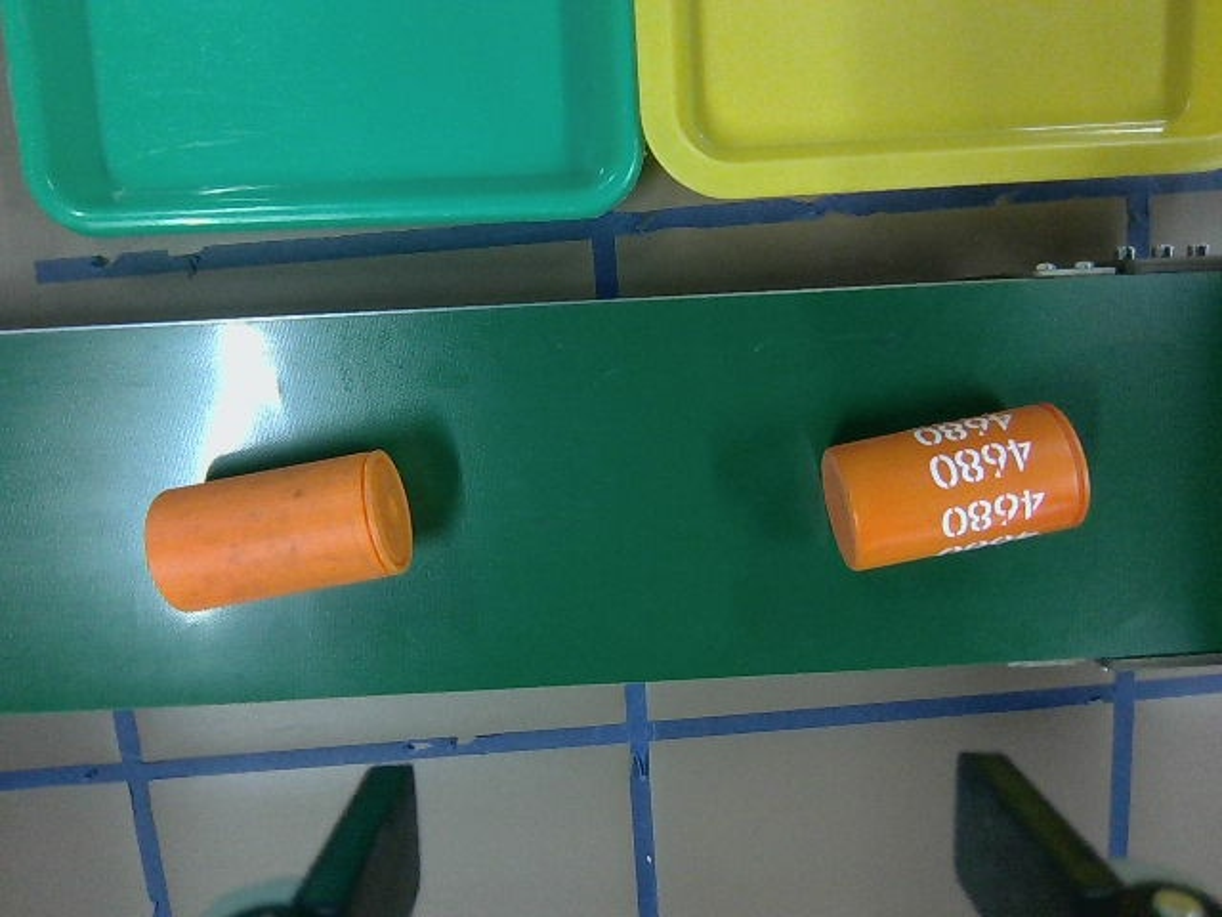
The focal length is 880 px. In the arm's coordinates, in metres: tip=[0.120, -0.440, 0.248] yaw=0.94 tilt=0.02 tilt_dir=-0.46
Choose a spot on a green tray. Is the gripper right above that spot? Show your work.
Green tray: pixel (172, 115)
Spot straight below the gripper: (646, 555)
Offset right in the picture ≈ -0.196 m
Offset up in the picture ≈ 0.182 m
Picture right, in the arm's axes = (cos(yaw), sin(yaw)) = (cos(0.94), sin(0.94)) = (0.590, 0.808)
Picture up, in the arm's axes = (-sin(yaw), cos(yaw)) = (-0.808, 0.590)
Move = offset right × picture right + offset up × picture up = -0.196 × (0.590, 0.808) + 0.182 × (-0.808, 0.590) = (-0.263, -0.051) m
Goal = tip + move = (0.120, -0.440) + (-0.263, -0.051) = (-0.143, -0.491) m
Length of the move = √((-0.263)² + (-0.051)²) = 0.268 m
Lined up (within 0.02 m)? 0.268 ≥ 0.02, so no
